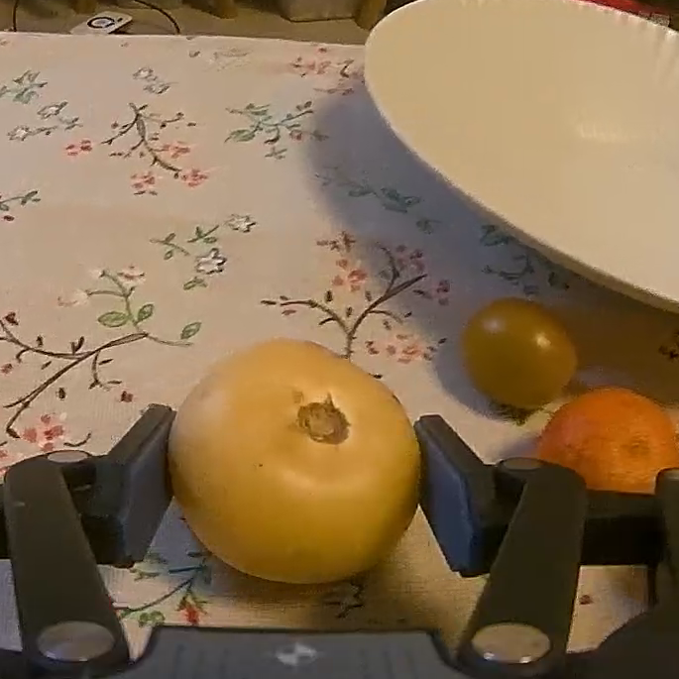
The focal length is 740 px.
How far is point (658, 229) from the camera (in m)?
0.249
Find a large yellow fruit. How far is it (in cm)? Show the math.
Location: (292, 457)
Endpoints: (187, 397), (400, 534)
Size in pixels = √((400 − 187)² + (534 − 397)²) = 253 px
Physical size ≈ 4.7 cm
Distance from the camera = focal length × physical size ÷ size in pixels = 740 × 4.7 ÷ 253 = 13.7 cm
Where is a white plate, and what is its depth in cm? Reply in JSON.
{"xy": [661, 171], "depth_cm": 27.9}
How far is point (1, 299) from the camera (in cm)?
20.1
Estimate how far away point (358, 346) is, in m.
0.204
